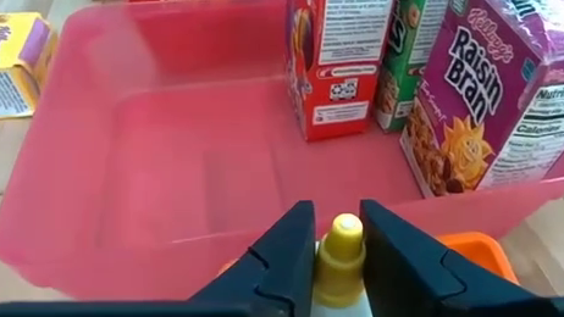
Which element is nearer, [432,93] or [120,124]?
[432,93]

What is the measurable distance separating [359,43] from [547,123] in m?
0.104

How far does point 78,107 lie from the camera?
23.9 centimetres

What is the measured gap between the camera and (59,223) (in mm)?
196

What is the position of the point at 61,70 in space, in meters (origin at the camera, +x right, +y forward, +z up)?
(-0.119, 0.222, 0.048)

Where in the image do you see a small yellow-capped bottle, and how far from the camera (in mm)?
(343, 290), 97 mm

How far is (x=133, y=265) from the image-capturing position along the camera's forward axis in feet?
0.506

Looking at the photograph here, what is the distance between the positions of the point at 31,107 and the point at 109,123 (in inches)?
2.12

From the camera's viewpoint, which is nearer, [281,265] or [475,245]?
[281,265]

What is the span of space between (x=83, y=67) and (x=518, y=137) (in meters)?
0.243

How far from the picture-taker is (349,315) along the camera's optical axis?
0.338 ft

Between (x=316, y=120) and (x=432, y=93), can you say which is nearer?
(x=432, y=93)

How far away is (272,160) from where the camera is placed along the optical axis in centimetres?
26.2

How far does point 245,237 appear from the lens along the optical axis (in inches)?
5.99

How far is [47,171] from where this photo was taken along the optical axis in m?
0.190

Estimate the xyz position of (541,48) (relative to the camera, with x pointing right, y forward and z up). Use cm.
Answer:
(9.2, 13.3, 3.9)

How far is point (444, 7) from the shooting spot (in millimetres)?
199

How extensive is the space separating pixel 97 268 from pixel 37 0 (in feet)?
1.172
